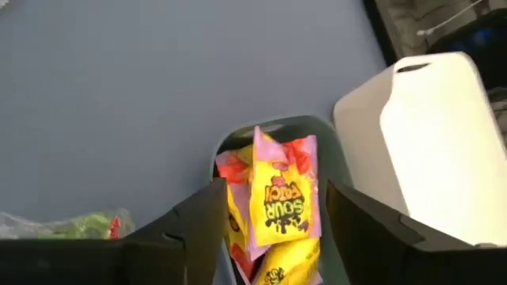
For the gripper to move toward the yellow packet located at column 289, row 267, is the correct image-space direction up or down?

down

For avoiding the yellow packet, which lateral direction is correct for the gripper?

left

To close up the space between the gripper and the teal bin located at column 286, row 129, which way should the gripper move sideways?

right

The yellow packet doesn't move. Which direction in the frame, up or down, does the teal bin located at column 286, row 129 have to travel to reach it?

down

